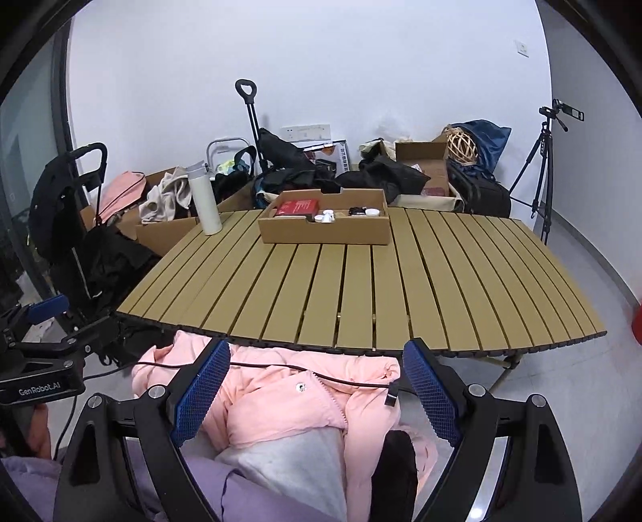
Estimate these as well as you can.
From the camera's point of view, is the white bottle near (204, 198) or the slatted tan table near (361, 281) farther away?
the white bottle
closer to camera: point (385, 345) or the red packet near (298, 208)?
point (385, 345)
What's the range from the camera to point (488, 192)? A rough figure will do.
31 inches
Is the pink jacket near (281, 398) nearer the camera than the shallow cardboard box near (325, 233), or is it the reverse?
the pink jacket
Order point (276, 165) and point (315, 207) by distance to the camera: which is closest?
point (315, 207)
How far away does point (439, 421) sit from the point where this was shot? A rough figure will do.
3 inches
